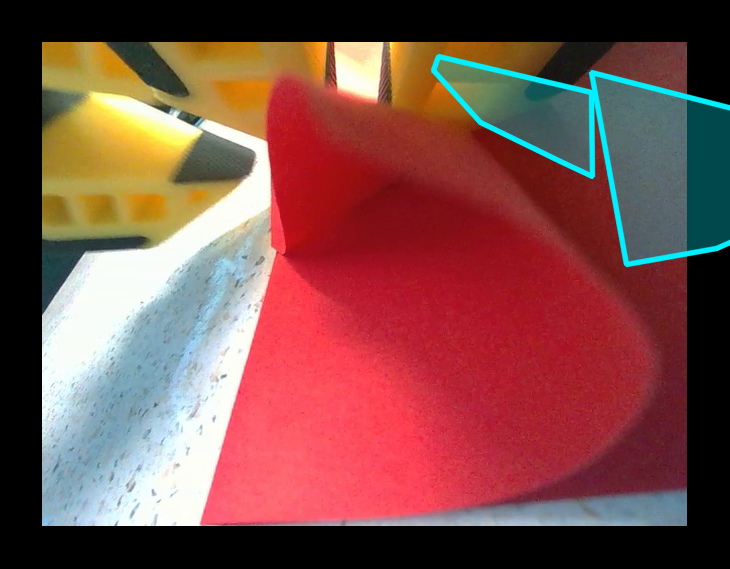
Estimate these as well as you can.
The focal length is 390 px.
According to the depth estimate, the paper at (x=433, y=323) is 5.5 centimeters from the camera.
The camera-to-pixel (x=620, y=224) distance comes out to 4.4 centimeters.
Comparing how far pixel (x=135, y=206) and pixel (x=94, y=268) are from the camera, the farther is pixel (x=94, y=268).
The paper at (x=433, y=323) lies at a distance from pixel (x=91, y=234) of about 10.6 centimeters.
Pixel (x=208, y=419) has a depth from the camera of 8.5 centimeters.
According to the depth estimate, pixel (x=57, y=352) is 25.6 centimeters from the camera.
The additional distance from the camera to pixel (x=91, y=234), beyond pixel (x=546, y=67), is 5.6 centimeters.
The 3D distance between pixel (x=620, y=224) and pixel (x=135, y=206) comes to 11.8 centimeters.
